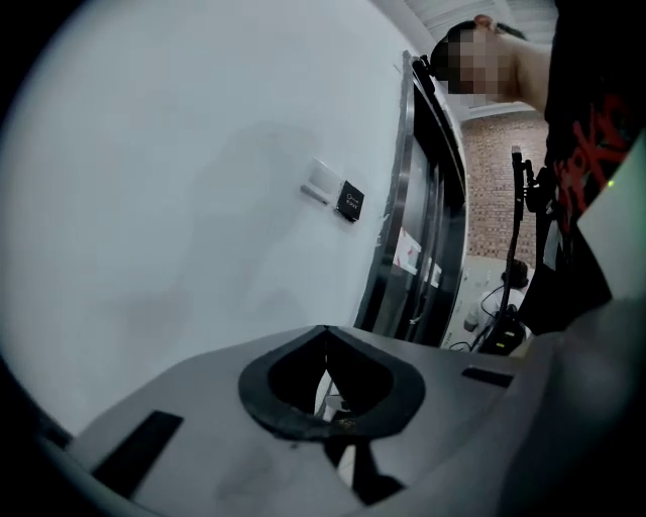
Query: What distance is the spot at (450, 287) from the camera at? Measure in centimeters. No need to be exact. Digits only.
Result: 112
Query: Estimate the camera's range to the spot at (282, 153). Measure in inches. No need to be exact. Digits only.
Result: 11
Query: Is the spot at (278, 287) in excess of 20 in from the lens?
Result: No
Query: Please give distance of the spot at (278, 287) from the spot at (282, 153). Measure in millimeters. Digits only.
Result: 280
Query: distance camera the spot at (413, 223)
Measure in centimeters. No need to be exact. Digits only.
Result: 83
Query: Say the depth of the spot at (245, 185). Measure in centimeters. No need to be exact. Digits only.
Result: 25
